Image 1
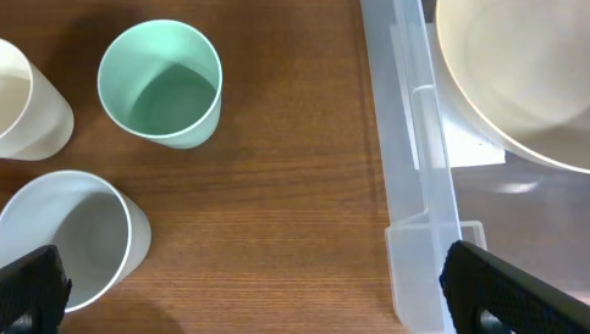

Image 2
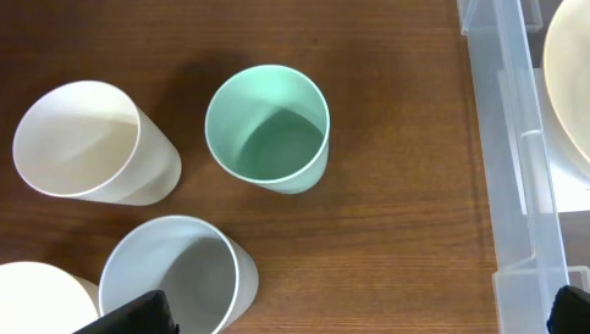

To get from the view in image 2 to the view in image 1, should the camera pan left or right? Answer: right
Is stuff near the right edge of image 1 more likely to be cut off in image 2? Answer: yes
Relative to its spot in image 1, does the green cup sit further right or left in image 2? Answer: right
